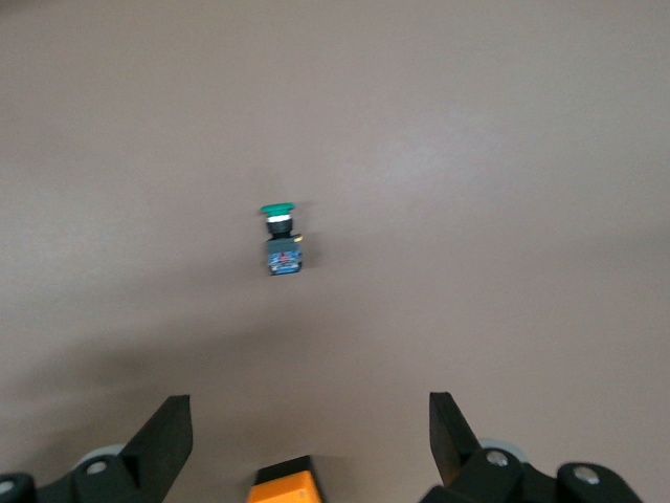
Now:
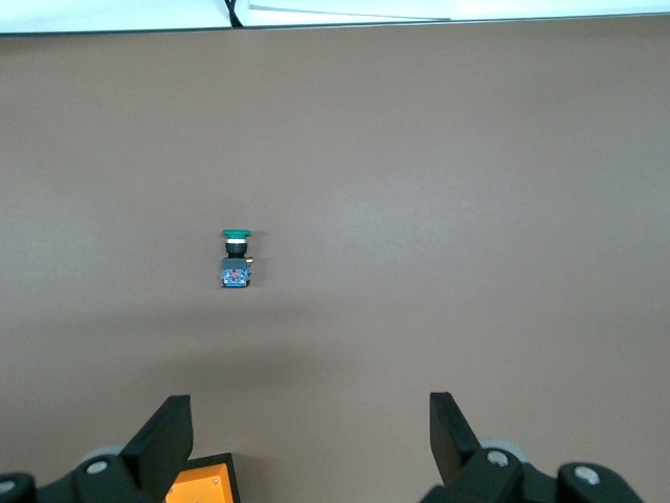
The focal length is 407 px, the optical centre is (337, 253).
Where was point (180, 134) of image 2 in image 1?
[189, 97]
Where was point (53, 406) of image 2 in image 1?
[108, 428]
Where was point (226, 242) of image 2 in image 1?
[267, 221]
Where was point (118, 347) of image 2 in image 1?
[165, 357]
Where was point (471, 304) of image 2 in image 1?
[571, 253]
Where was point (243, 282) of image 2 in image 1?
[295, 266]
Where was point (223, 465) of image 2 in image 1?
[305, 473]
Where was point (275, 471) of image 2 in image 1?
[362, 468]
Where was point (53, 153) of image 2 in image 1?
[45, 144]
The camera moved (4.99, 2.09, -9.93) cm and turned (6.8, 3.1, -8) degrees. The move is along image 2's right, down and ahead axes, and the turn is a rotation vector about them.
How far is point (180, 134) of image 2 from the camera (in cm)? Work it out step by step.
Same point in image 1: (189, 97)
Lens distortion: small
With the camera's turn undone = (189, 97) rotated by (-6.8, -3.1, 8) degrees = (190, 128)
Shift in x = 190 - 180 = 10 px
Pixels from centre = 190 - 337 = -147 px
Depth = (focal length * move right - pixels from centre * move ahead) / shift = (407 * 4.99 - (-147) * (-9.93)) / 10 = (2030.93 - 1459.71) / 10 = 571.22 / 10 = 57.1 cm
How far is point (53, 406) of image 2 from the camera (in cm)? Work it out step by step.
Same point in image 1: (108, 428)
Lens distortion: small
With the camera's turn undone = (108, 428) rotated by (-6.8, -3.1, 8) degrees = (36, 457)
Shift in y = 457 - 406 = 51 px
Pixels from centre = 457 - 253 = 204 px
Depth = (focal length * move down - pixels from centre * move ahead) / shift = (407 * 2.09 - 204 * (-9.93)) / 51 = (850.63 - (-2025.72)) / 51 = 2876.35 / 51 = 56.4 cm
